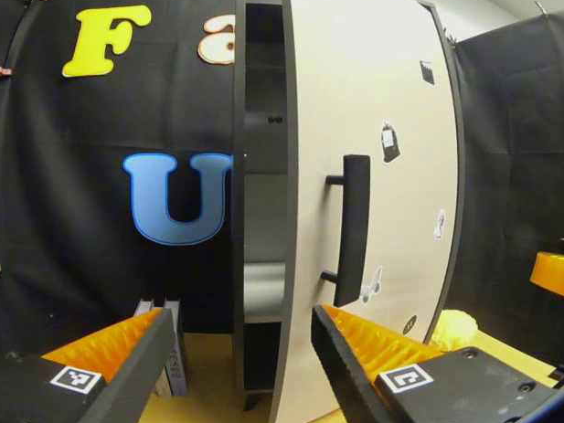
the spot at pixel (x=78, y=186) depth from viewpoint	69.2 cm
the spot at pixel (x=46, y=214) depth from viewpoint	66.8 cm
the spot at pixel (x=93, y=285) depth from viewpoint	74.6 cm
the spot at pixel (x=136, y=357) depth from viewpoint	9.4 cm
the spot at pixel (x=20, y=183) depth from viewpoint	62.0 cm
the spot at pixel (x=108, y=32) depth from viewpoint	63.0 cm
